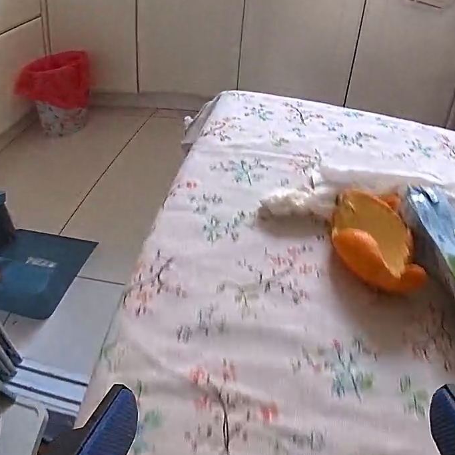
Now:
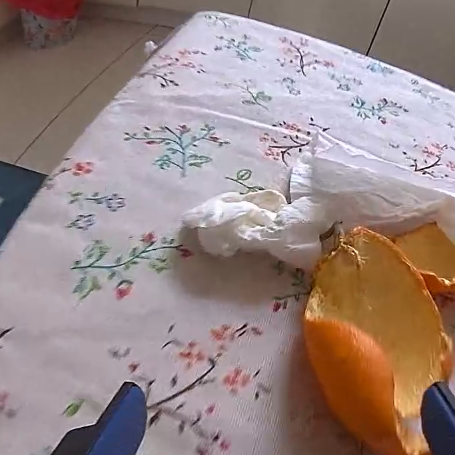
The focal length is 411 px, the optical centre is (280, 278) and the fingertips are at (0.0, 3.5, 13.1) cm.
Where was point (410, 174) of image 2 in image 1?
[381, 168]
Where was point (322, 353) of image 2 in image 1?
[346, 243]
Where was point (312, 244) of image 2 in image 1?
[331, 205]
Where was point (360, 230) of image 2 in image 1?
[352, 193]
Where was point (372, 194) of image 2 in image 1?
[360, 182]
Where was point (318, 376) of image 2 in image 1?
[347, 257]
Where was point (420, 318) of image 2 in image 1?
[393, 228]
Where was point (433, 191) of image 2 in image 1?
[394, 175]
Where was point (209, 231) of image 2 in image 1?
[276, 204]
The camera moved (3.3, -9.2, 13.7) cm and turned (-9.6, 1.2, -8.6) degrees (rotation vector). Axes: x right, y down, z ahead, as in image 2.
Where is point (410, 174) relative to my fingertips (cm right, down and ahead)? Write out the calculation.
Match in image 1: (381, 168)
Lens distortion: large, but it has little effect on this depth
Corrected for the turn = (381, 168) rotated by (9.6, -1.2, 8.6) degrees = (399, 108)
Parallax in y = 108 - 174 = -66 px
Pixels from centre = 108 - 278 = -170 px
Depth = (focal length × move down - pixels from centre × move ahead) / parallax = (411 × (-9.2) - (-170) × 13.7) / (-66) = (-3781.2 - (-2329)) / (-66) = -1452.2 / (-66) = 22.0 cm
Right of the camera ≈ 7.3 cm
Down from the camera ≈ -5.9 cm
Offset = (right, down, depth) - fingertips = (7.3, -5.9, 22.0) - (0.0, 3.5, 13.1) = (7.3, -9.4, 8.9) cm
Between the fingers? no
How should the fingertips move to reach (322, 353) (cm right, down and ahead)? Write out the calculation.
Match in image 1: (346, 243)
Lens distortion: small
Corrected for the turn = (346, 243) rotated by (9.6, -1.2, 8.6) degrees = (349, 182)
Parallax in y = 182 - 353 = -171 px
Pixels from centre = 182 - 278 = -96 px
Depth = (focal length × move down - pixels from centre × move ahead) / parallax = (411 × (-9.2) - (-96) × 13.7) / (-171) = (-3781.2 - (-1315.2)) / (-171) = -2466 / (-171) = 14.4 cm
Right of the camera = (x - centre x) × depth / focal length = (322 - 280) × 14.4 / 411 = 1.5 cm
Down from the camera = (y - centre y) × depth / focal length = (353 - 278) × 14.4 / 411 = 2.6 cm
Offset = (right, down, depth) - fingertips = (1.5, 2.6, 14.4) - (0.0, 3.5, 13.1) = (1.5, -0.9, 1.3) cm
Between the fingers? maybe
